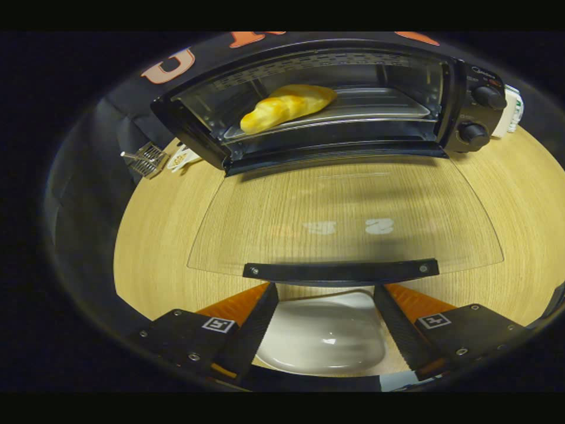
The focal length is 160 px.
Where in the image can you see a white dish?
[323,338]

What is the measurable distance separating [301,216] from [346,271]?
0.326 feet

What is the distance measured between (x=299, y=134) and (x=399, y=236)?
0.678ft

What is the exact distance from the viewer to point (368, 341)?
0.100 m

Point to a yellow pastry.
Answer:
(286,108)

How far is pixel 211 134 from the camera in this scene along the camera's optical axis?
0.211m

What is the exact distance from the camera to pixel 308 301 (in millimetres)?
157

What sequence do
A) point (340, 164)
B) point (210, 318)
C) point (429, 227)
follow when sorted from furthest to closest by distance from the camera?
1. point (340, 164)
2. point (429, 227)
3. point (210, 318)

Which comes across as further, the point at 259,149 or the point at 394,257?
the point at 259,149

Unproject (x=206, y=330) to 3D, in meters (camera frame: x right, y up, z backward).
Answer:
(-0.046, -0.065, -0.058)

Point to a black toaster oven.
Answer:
(472, 106)

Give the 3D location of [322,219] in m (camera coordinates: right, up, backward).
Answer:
(0.050, -0.009, -0.197)

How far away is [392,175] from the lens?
18.7cm

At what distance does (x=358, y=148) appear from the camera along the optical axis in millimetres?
206

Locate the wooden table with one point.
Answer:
[531, 206]

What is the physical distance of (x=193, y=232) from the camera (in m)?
0.264

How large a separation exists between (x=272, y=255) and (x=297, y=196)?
0.085 metres

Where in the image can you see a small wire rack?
(145, 159)

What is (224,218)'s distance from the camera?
25.0 cm

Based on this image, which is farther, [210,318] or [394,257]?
[394,257]

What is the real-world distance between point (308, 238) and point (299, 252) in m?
0.020

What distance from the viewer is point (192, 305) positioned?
20.0cm

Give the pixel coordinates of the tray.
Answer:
[377,109]
